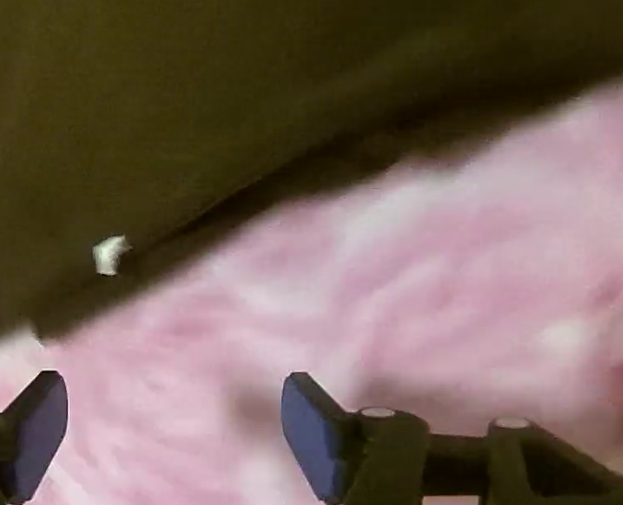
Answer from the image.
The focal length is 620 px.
Which is farther out, the spot at pixel (544, 112) or the spot at pixel (120, 139)? -> spot at pixel (120, 139)
Guess how far the spot at pixel (238, 323) is from the lens. [millimetres] Number only. -> 212
Need to know how much deeper the spot at pixel (154, 32) is than the spot at pixel (433, 393). [millimetres] Number only. -> 38
What's the distance to the spot at pixel (134, 50) from the camera position? [millimetres] Number only. -> 229
